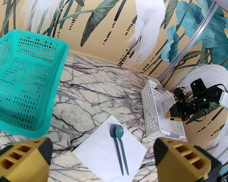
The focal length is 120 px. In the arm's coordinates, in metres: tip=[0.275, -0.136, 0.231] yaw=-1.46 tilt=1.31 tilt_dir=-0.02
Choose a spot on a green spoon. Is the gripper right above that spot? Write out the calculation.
Green spoon: at (119, 132)
Going straight down, the gripper lands at: (60, 165)
Error right in the picture ≈ 0.169 m
Error up in the picture ≈ 0.123 m
Picture right, in the arm's axes = (cos(yaw), sin(yaw)) = (cos(-1.46), sin(-1.46)) = (0.111, -0.994)
Picture up, in the arm's axes = (-sin(yaw), cos(yaw)) = (0.994, 0.111)
Move = error right × picture right + error up × picture up = 0.169 × (0.111, -0.994) + 0.123 × (0.994, 0.111) = (0.141, -0.154) m
Goal = tip + move = (0.275, -0.136) + (0.141, -0.154) = (0.416, -0.290) m
Length of the move = √(0.141² + (-0.154)²) = 0.209 m
Lined up (within 0.02 m)? 0.209 ≥ 0.02, so no
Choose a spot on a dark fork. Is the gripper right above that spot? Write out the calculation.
Dark fork: at (116, 147)
Going straight down, the gripper lands at: (60, 165)
Error right in the picture ≈ 0.163 m
Error up in the picture ≈ 0.073 m
Picture right, in the arm's axes = (cos(yaw), sin(yaw)) = (cos(-1.46), sin(-1.46)) = (0.111, -0.994)
Picture up, in the arm's axes = (-sin(yaw), cos(yaw)) = (0.994, 0.111)
Move = error right × picture right + error up × picture up = 0.163 × (0.111, -0.994) + 0.073 × (0.994, 0.111) = (0.091, -0.154) m
Goal = tip + move = (0.275, -0.136) + (0.091, -0.154) = (0.366, -0.290) m
Length of the move = √(0.091² + (-0.154)²) = 0.179 m
Lined up (within 0.02 m)? 0.179 ≥ 0.02, so no
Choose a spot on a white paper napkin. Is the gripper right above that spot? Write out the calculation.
White paper napkin: at (99, 152)
Going straight down, the gripper lands at: (60, 165)
Error right in the picture ≈ 0.108 m
Error up in the picture ≈ 0.052 m
Picture right, in the arm's axes = (cos(yaw), sin(yaw)) = (cos(-1.46), sin(-1.46)) = (0.111, -0.994)
Picture up, in the arm's axes = (-sin(yaw), cos(yaw)) = (0.994, 0.111)
Move = error right × picture right + error up × picture up = 0.108 × (0.111, -0.994) + 0.052 × (0.994, 0.111) = (0.064, -0.102) m
Goal = tip + move = (0.275, -0.136) + (0.064, -0.102) = (0.339, -0.238) m
Length of the move = √(0.064² + (-0.102)²) = 0.120 m
Lined up (within 0.02 m)? 0.120 ≥ 0.02, so no
